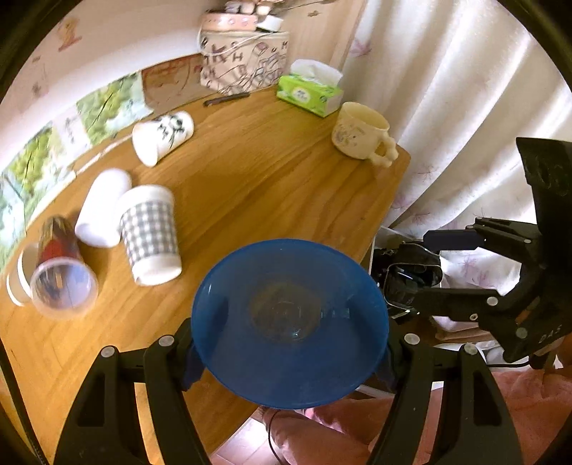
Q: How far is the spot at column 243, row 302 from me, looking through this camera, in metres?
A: Approximately 0.080 metres.
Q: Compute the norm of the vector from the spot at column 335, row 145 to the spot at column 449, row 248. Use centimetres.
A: Approximately 29.3 centimetres.
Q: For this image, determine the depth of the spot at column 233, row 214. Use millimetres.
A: About 271 millimetres from the camera.
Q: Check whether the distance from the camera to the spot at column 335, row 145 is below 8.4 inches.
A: no
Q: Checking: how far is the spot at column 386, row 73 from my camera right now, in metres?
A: About 0.365 metres.
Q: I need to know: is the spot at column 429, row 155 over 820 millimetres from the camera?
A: no
